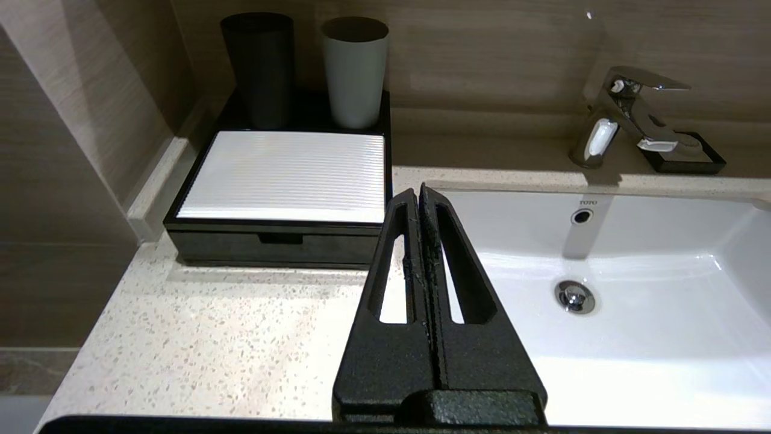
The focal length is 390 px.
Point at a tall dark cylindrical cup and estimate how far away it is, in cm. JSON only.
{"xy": [258, 32], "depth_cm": 43.2}
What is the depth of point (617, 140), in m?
0.585
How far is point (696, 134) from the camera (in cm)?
58.0
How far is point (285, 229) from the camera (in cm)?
36.6
